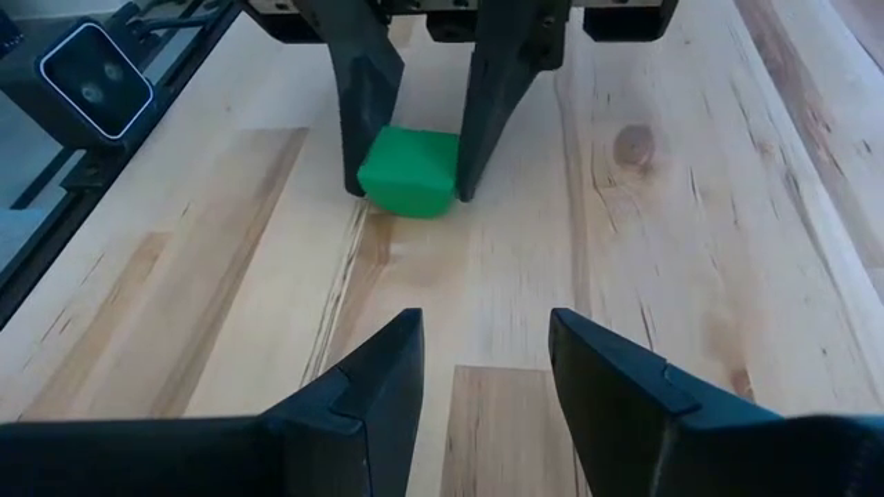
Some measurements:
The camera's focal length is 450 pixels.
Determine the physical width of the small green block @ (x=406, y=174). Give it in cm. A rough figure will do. 4 centimeters
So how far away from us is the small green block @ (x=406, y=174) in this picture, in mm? 169 millimeters
